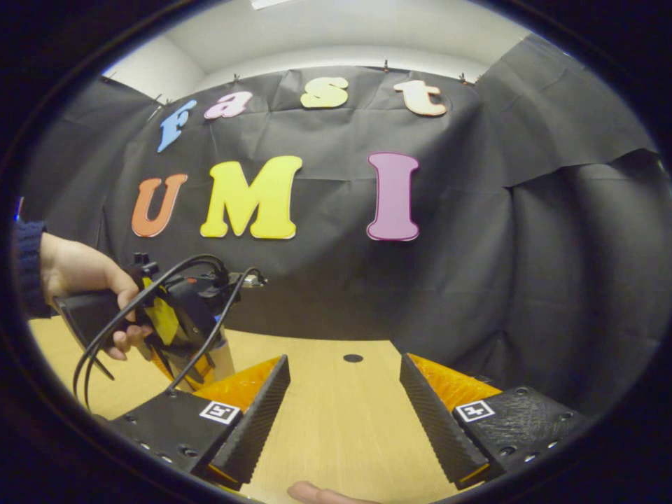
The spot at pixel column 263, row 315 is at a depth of 68.9 cm.
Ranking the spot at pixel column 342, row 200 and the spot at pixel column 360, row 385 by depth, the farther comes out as the spot at pixel column 342, row 200.
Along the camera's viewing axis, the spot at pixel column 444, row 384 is 8.8 cm out.
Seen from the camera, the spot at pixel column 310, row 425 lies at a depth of 25.8 cm.
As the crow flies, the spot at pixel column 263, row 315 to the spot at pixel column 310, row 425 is 48.0 cm.
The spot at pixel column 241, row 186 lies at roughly 71.2 cm from the camera.
